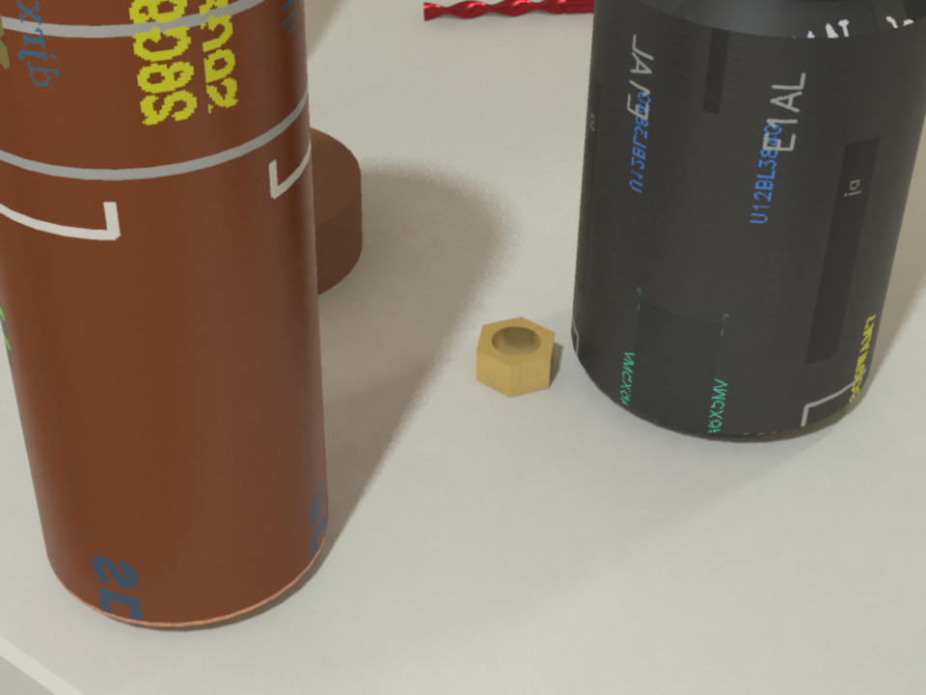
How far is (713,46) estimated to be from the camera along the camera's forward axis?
0.884 feet

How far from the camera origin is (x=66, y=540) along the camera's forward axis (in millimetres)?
271

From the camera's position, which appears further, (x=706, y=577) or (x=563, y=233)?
(x=563, y=233)

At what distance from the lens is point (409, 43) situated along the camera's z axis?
47.3cm

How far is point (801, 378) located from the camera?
1.019 feet

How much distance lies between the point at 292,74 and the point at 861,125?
0.107 m

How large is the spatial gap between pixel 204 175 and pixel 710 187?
0.103 metres

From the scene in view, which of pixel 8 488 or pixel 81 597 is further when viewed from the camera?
pixel 8 488

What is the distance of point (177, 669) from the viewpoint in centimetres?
27.2

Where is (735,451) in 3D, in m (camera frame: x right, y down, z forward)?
(0.056, 0.021, 0.322)

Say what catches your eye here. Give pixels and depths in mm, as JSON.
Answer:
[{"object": "nut", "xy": [515, 356], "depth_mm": 333}]

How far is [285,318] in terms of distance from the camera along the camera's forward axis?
0.821ft

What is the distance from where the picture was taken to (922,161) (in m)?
0.420

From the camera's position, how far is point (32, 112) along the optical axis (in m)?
0.216

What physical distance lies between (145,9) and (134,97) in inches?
0.51

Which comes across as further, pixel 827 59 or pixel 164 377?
pixel 827 59

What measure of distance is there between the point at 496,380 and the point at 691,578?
2.62 inches

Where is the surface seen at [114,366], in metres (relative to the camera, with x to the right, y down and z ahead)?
(-0.054, 0.003, 0.240)
